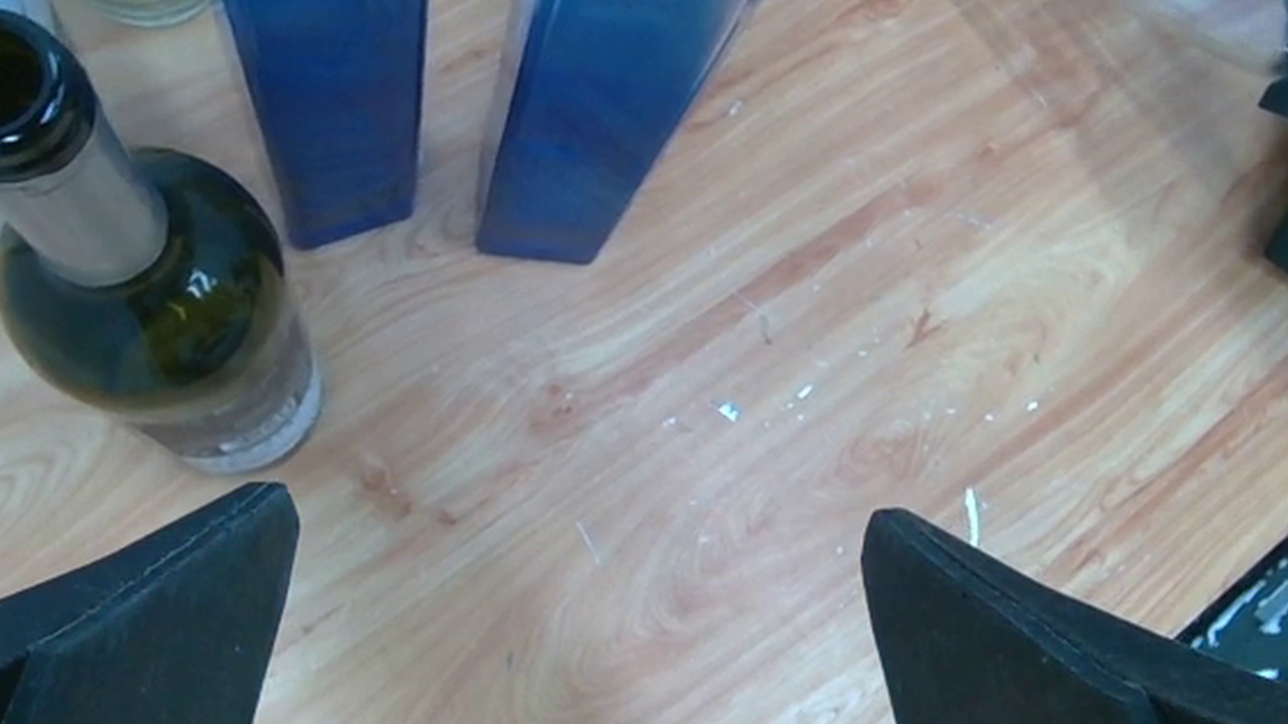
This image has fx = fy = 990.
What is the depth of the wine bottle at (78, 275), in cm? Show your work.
Real size ~ 6.4 cm
Edge pixels: (19, 350), (176, 154)
Apparent size = sqrt((176 - 19)**2 + (350 - 154)**2) = 251 px
Distance = focal length * real size / apparent size = 990 * 6.4 / 251 = 25.2 cm
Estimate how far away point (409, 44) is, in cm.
31.6
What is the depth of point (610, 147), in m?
0.348
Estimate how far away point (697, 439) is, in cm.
47.5
